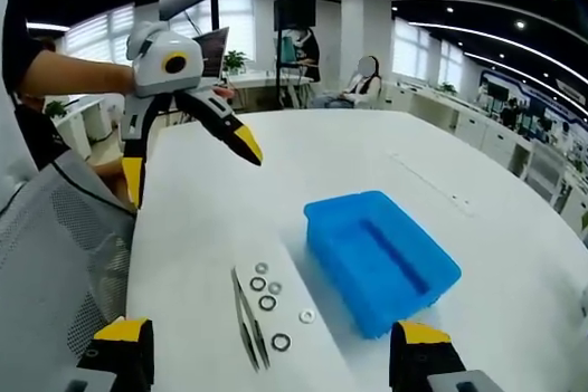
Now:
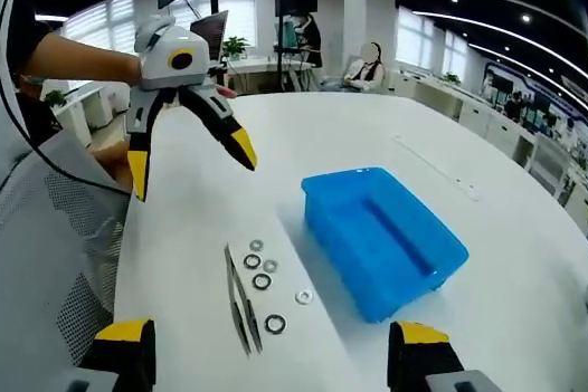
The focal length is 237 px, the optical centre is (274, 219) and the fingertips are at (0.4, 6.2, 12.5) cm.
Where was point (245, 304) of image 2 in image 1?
[253, 324]
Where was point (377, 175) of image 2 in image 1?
[375, 199]
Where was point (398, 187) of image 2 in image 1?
[396, 210]
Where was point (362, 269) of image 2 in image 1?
[362, 290]
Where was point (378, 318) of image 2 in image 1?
[376, 335]
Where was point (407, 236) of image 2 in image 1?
[404, 256]
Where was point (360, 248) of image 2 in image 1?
[360, 270]
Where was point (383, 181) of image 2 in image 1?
[382, 204]
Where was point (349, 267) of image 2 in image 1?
[349, 288]
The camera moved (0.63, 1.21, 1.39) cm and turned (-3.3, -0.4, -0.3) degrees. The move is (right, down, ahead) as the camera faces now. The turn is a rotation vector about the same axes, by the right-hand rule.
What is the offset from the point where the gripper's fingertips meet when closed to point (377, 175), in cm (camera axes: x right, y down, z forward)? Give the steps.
Match in image 1: (375, 199)
Lens distortion: too large to triangulate
Estimated depth ~ 28.8 cm
Right of the camera ~ 13.5 cm
Down from the camera ~ -5.7 cm
From the fingertips = (right, down, depth) - fingertips = (13.5, -5.7, 28.8) - (0.4, 6.2, 12.5) = (13.1, -11.9, 16.3) cm
Would closing now pinch that exact spot? no
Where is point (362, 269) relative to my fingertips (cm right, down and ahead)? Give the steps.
Match in image 1: (362, 290)
Lens distortion: small
With the camera's turn undone = (362, 290) rotated by (3.3, 0.4, 0.3) degrees = (362, 276)
Parallax in y = 276 - 269 = 7 px, too small to triangulate
Estimated depth ~ 18.0 cm
Right of the camera ~ 7.2 cm
Down from the camera ~ 4.1 cm
From the fingertips = (right, down, depth) - fingertips = (7.2, 4.1, 18.0) - (0.4, 6.2, 12.5) = (6.8, -2.1, 5.5) cm
Would closing now pinch that exact spot? no
